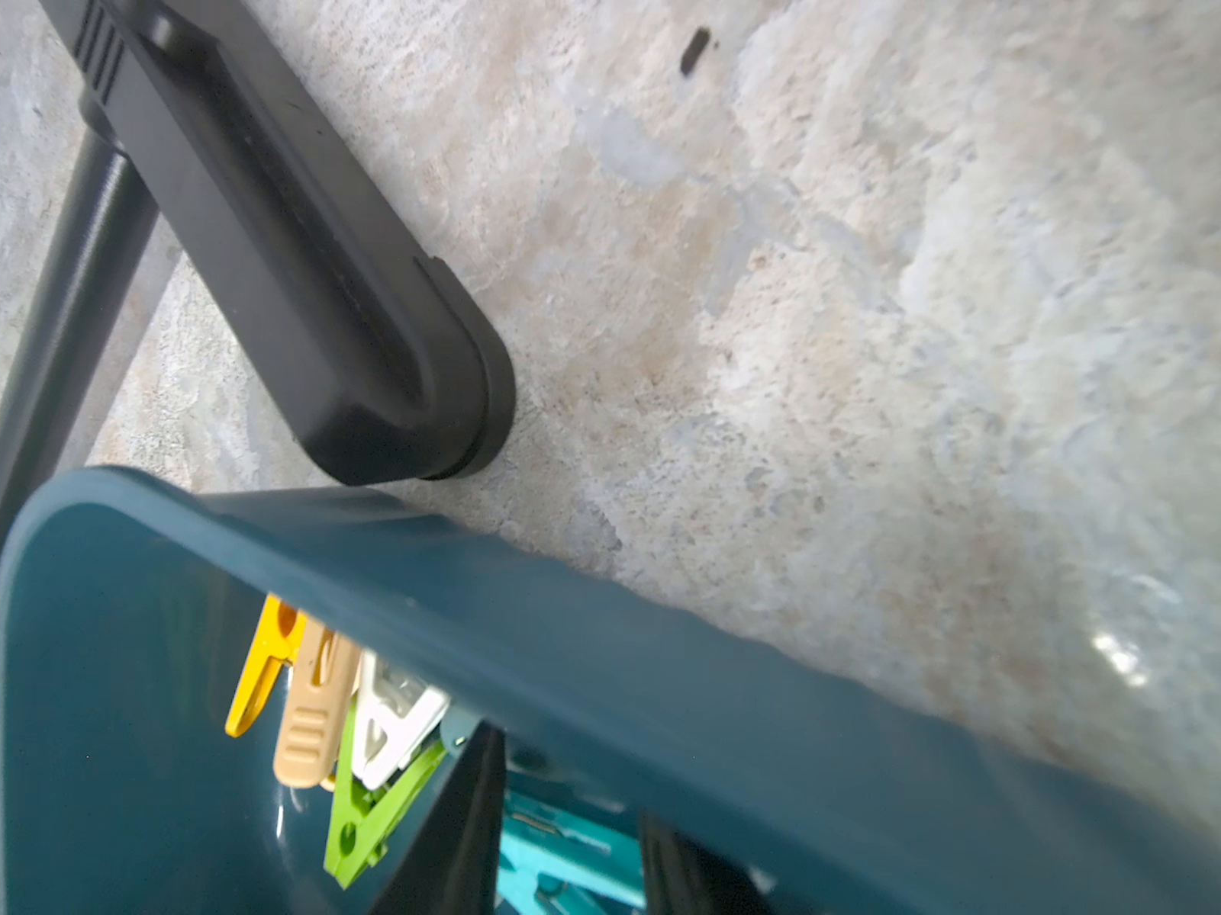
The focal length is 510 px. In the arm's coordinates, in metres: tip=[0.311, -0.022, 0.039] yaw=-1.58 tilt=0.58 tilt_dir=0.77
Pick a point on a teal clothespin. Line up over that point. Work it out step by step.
Teal clothespin: pixel (562, 855)
Spot straight below the gripper: (629, 687)
Gap right in the image ≈ -0.010 m
Gap up in the image ≈ -0.030 m
Image right, in the arm's axes = (cos(yaw), sin(yaw)) = (cos(-1.58), sin(-1.58)) = (-0.009, -1.000)
Image up, in the arm's axes = (-sin(yaw), cos(yaw)) = (1.000, -0.009)
Move = gap right × image right + gap up × image up = -0.010 × (-0.009, -1.000) + (-0.030) × (1.000, -0.009) = (-0.030, 0.010) m
New position = tip + move = (0.311, -0.022) + (-0.030, 0.010) = (0.281, -0.012) m
Distance to move = √((-0.030)² + 0.010²) = 0.032 m
Lined up before the move (within 0.02 m)? 0.032 ≥ 0.02, so no
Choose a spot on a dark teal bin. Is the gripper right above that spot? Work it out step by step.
Dark teal bin: pixel (135, 703)
Spot straight below the gripper: (629, 687)
Gap right in the image ≈ -0.127 m
Gap up in the image ≈ -0.015 m
Image right, in the arm's axes = (cos(yaw), sin(yaw)) = (cos(-1.58), sin(-1.58)) = (-0.009, -1.000)
Image up, in the arm's axes = (-sin(yaw), cos(yaw)) = (1.000, -0.009)
Move = gap right × image right + gap up × image up = -0.127 × (-0.009, -1.000) + (-0.015) × (1.000, -0.009) = (-0.014, 0.127) m
New position = tip + move = (0.311, -0.022) + (-0.014, 0.127) = (0.297, 0.105) m
Distance to move = √((-0.014)² + 0.127²) = 0.128 m
Lined up (within 0.02 m)? 0.128 ≥ 0.02, so no
